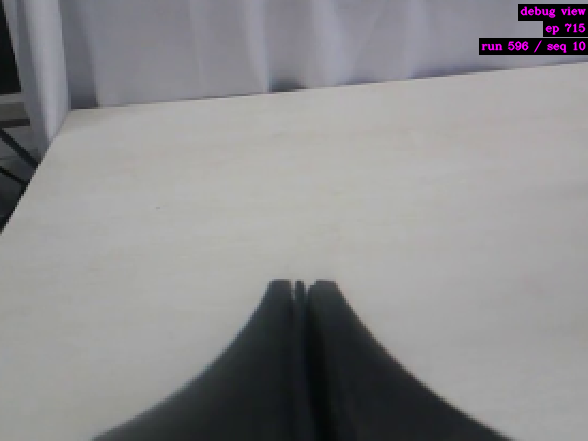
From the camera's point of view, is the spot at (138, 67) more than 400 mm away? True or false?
True.
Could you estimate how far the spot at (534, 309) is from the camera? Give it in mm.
The camera's distance to the spot at (534, 309) comes out to 338 mm.
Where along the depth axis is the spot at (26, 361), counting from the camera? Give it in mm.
The camera sees the spot at (26, 361) at a depth of 356 mm.
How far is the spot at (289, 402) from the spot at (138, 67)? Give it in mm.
The actual distance between the spot at (289, 402) and the spot at (138, 67) is close to 639 mm.
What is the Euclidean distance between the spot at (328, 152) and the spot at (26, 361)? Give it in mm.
Taking depth into account, the spot at (328, 152) and the spot at (26, 361) are 318 mm apart.
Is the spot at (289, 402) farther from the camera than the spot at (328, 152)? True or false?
False.
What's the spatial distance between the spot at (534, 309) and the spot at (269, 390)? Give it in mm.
Taking depth into account, the spot at (534, 309) and the spot at (269, 390) are 311 mm apart.
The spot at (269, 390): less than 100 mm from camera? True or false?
True.
